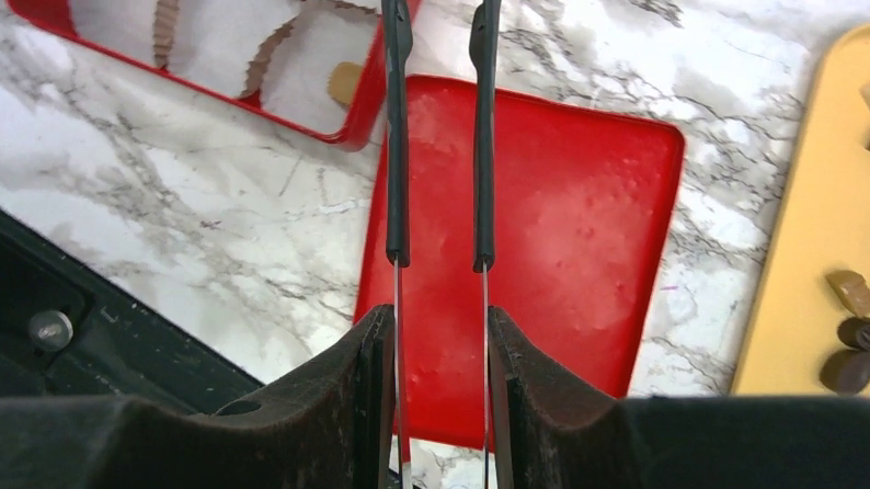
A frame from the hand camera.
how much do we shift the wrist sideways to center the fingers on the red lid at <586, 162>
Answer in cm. right by 9.4
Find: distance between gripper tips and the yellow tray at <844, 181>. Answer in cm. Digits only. 33.8
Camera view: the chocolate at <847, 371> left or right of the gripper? right
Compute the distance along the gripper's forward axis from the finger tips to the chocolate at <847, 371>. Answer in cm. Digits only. 6.8
